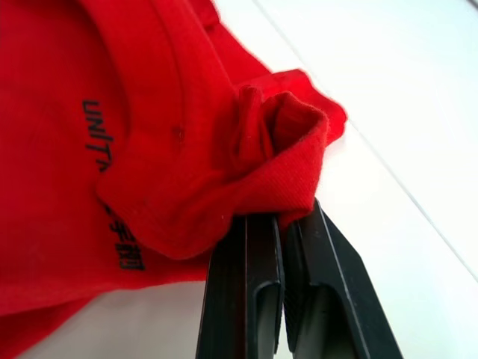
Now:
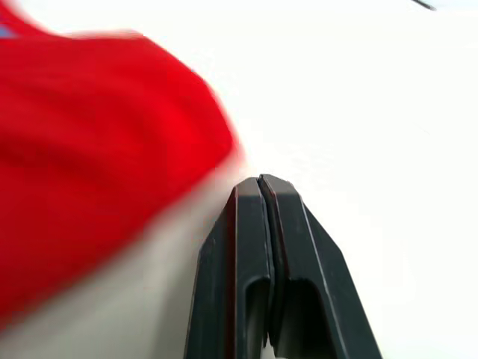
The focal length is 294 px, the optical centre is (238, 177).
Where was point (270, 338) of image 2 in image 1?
on the gripper
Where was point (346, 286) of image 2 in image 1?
on the gripper
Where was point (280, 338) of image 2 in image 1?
on the gripper
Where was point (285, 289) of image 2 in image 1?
on the gripper
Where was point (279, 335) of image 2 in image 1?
on the gripper
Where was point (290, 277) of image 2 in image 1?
on the gripper
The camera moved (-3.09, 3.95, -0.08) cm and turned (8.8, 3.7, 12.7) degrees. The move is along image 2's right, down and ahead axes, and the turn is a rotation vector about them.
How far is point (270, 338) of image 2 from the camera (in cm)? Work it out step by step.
In image 1: it moves with the camera, so can't triangulate
Estimated depth ≈ 6.5 cm
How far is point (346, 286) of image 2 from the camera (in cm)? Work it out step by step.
In image 1: it moves with the camera, so can't triangulate
Estimated depth ≈ 5.7 cm
